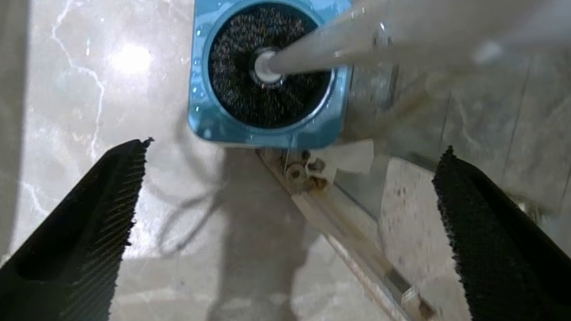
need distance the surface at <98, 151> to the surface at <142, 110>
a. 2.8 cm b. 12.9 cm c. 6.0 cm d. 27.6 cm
c. 6.0 cm

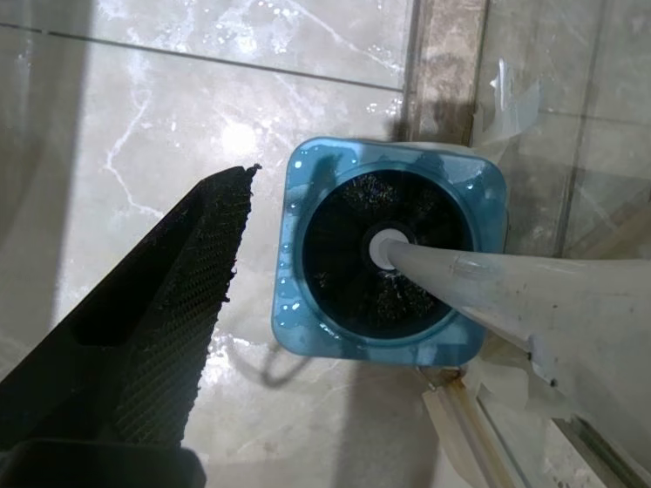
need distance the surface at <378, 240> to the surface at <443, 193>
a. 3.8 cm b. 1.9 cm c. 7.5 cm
a. 3.8 cm

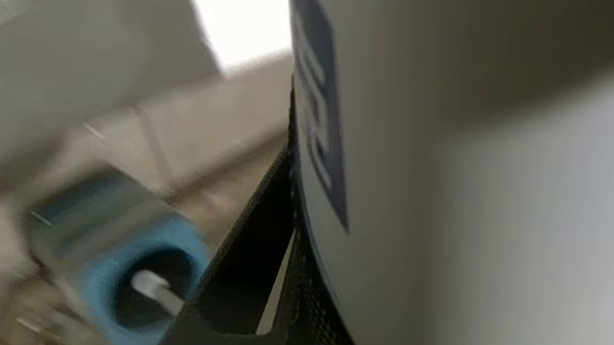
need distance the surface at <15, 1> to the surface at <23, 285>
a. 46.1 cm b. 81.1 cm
a. 46.1 cm

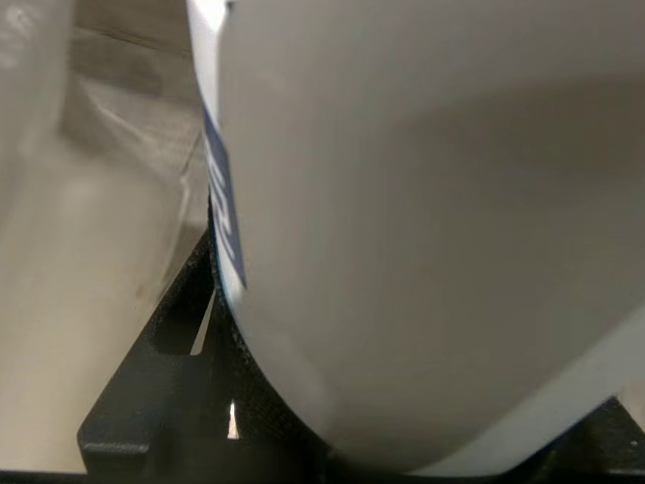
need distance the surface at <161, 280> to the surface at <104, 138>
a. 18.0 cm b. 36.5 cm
a. 18.0 cm

